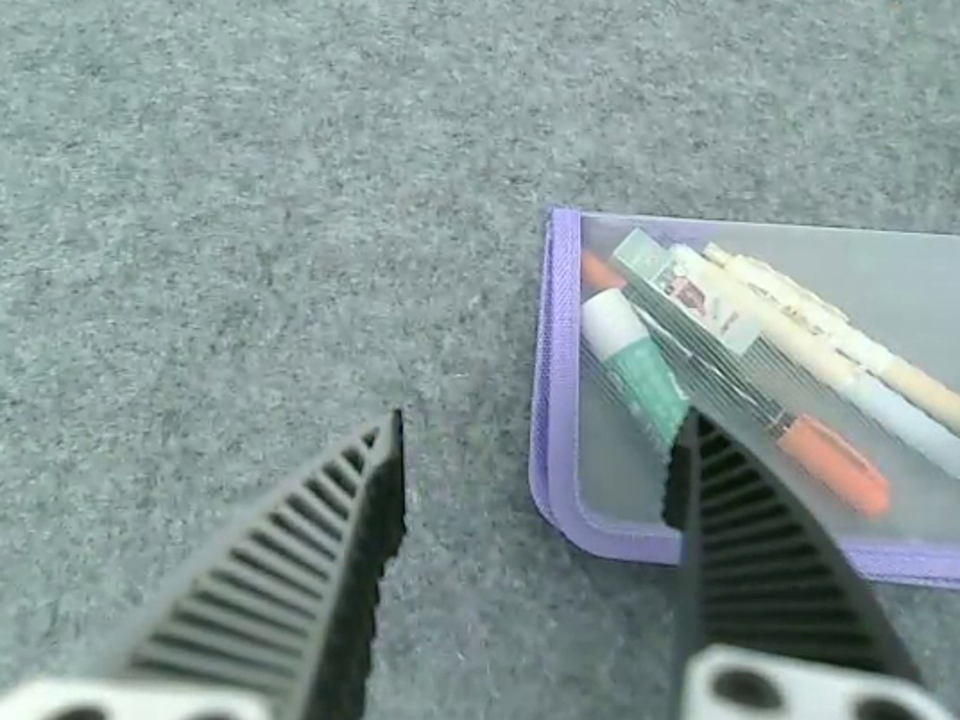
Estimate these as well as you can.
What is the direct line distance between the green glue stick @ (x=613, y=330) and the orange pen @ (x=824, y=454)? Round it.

9 centimetres.

